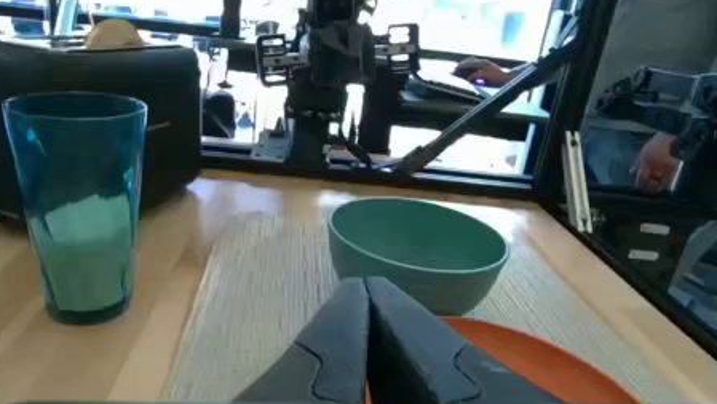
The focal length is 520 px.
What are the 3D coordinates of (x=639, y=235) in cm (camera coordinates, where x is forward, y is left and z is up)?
(83.0, -43.0, -5.2)

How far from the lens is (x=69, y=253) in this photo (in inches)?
13.39

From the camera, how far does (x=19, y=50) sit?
424 mm

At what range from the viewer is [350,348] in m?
0.073

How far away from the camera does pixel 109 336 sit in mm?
358

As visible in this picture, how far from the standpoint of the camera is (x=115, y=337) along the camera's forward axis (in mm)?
359

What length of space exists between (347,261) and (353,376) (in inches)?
13.34

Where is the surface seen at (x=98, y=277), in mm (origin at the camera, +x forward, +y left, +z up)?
(356, 188, -54)

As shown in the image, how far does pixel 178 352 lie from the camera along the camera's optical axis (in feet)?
1.161

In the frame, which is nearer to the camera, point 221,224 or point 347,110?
point 221,224

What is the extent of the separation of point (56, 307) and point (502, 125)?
0.639 m

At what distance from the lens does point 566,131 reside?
30.26 inches

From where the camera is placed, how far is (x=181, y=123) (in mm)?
584

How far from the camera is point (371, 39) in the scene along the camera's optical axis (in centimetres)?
58.0

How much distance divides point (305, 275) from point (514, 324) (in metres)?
0.190

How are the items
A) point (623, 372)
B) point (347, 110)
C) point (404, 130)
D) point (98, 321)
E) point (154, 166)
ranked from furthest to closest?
1. point (404, 130)
2. point (347, 110)
3. point (154, 166)
4. point (623, 372)
5. point (98, 321)

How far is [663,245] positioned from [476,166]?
1.015 feet

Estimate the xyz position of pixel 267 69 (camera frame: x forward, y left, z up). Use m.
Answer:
(0.580, 0.104, 0.150)

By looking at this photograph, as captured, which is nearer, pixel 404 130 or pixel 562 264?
pixel 562 264

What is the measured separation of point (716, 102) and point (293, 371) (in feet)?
2.793

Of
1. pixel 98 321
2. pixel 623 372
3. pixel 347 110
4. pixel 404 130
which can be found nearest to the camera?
pixel 98 321

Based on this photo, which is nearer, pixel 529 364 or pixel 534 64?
pixel 529 364

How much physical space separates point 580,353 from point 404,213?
189mm
